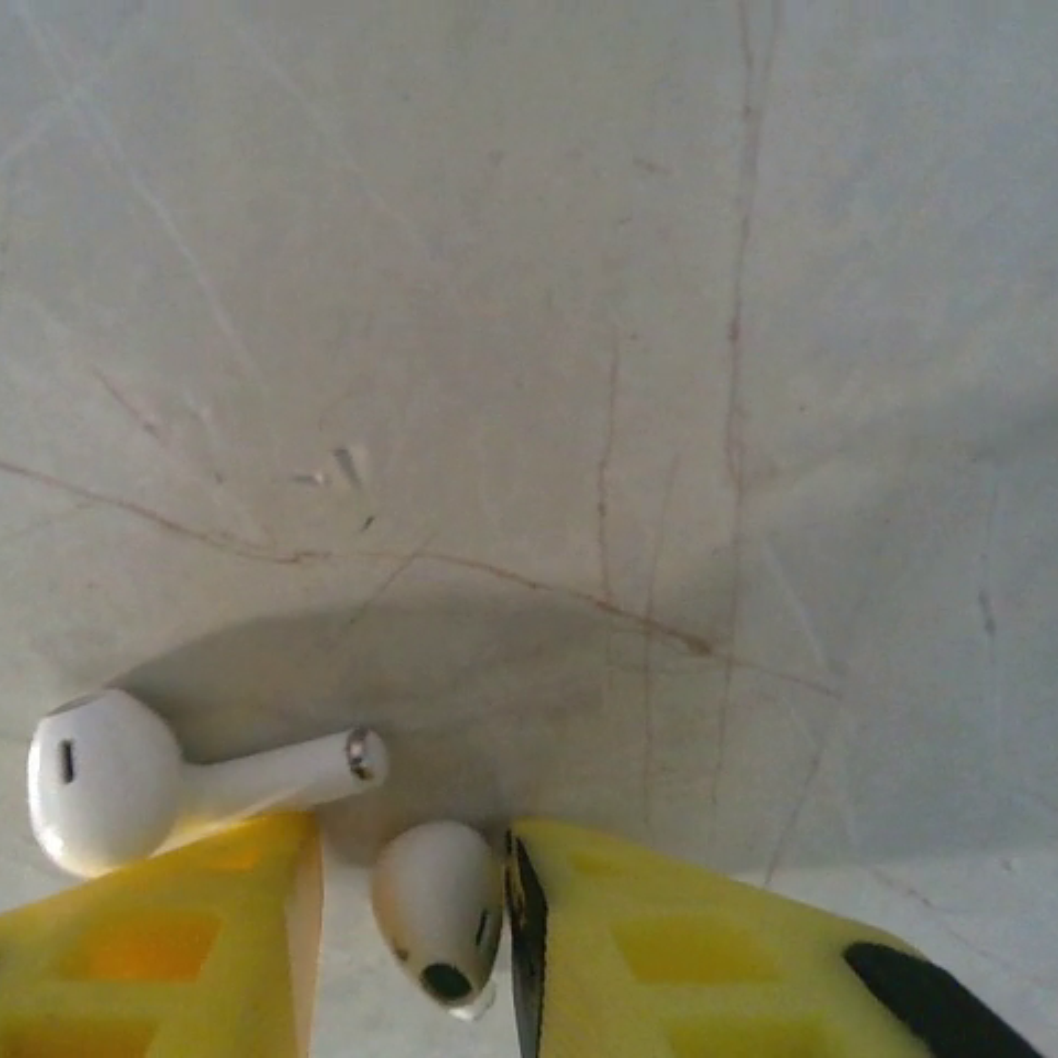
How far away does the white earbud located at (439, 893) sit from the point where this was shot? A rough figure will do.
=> Roughly 8 cm
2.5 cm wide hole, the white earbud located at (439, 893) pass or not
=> Yes
